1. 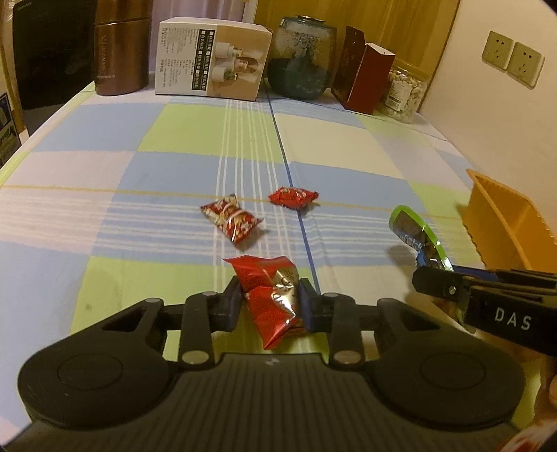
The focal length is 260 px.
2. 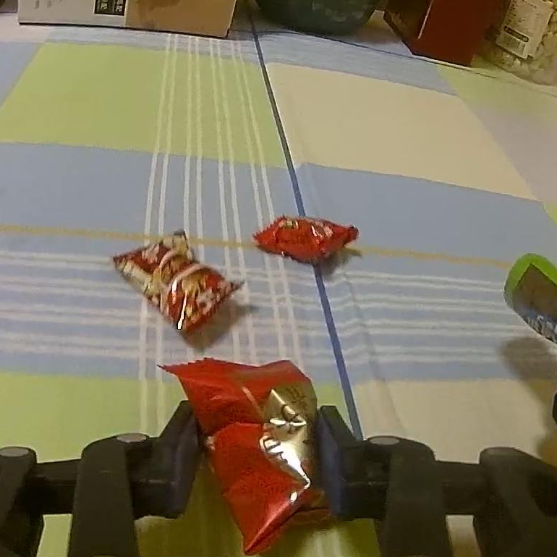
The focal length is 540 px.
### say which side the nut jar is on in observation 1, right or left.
right

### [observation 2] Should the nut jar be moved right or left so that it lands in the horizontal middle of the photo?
left

